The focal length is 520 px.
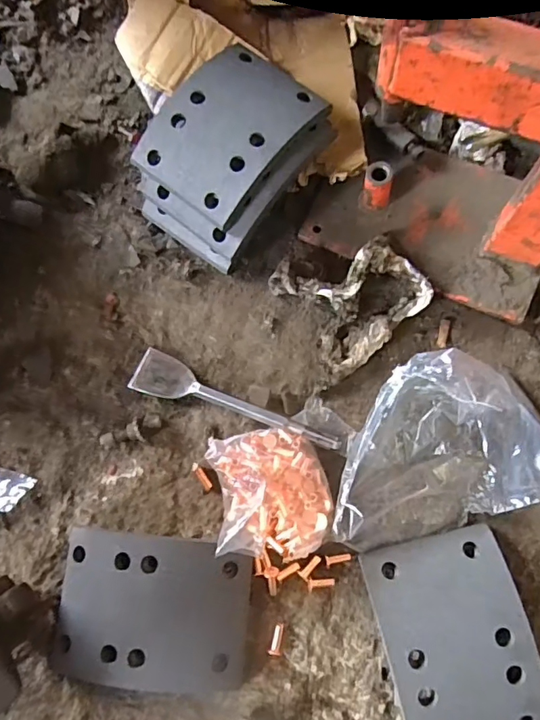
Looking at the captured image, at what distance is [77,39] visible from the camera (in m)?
0.71

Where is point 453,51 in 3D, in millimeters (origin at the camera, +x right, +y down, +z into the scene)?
(126, -212, 355)

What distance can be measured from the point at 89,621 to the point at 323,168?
528 millimetres

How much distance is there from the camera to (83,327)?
1.924 ft

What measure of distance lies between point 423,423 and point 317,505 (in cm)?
14.0

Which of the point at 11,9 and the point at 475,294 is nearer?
the point at 475,294

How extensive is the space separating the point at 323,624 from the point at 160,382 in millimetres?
296

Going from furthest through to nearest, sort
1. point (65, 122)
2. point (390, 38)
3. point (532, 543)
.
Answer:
point (65, 122) → point (532, 543) → point (390, 38)

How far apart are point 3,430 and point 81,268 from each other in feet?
0.66

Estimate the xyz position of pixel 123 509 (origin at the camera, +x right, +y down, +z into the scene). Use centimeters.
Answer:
(-15.1, 15.4, 53.1)

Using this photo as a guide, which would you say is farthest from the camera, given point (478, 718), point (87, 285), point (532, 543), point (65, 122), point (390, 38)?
point (65, 122)

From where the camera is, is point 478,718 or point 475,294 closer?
point 478,718

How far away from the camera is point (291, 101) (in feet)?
1.79

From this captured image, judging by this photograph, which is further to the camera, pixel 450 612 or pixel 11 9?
pixel 11 9

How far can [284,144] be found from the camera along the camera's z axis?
1.732ft

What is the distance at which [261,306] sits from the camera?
58.3 cm

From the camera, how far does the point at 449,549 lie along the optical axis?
1.640 feet

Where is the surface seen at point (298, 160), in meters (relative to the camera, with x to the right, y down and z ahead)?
(0.029, -0.207, 0.536)

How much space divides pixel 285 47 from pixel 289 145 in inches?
8.17

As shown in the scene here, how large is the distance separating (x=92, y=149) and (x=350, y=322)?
0.39 meters

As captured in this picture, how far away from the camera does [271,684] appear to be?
48.5cm

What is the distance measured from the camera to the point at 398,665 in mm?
464

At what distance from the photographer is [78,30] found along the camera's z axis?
713 mm
